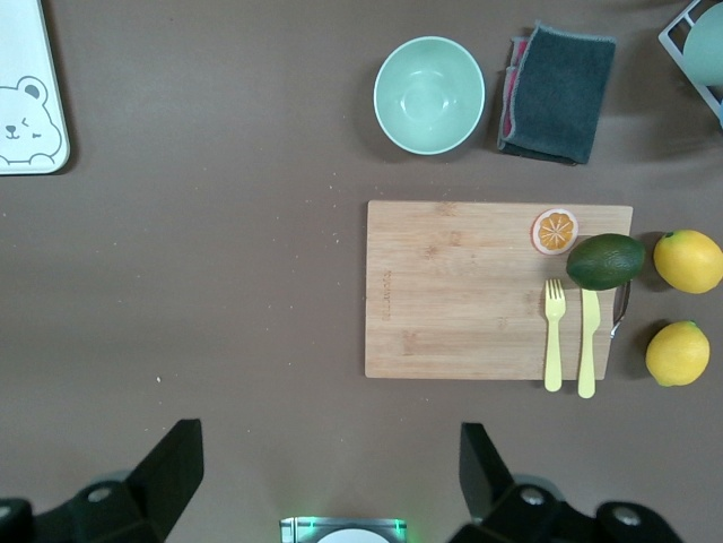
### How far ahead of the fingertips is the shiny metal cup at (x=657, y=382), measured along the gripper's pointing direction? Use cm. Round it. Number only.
Not in the image.

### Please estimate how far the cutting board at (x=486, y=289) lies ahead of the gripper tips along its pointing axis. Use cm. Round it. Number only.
40

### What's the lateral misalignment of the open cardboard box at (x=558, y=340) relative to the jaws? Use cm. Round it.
No open cardboard box in this image.

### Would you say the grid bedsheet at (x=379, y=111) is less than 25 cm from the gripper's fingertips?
Grid bedsheet not found.

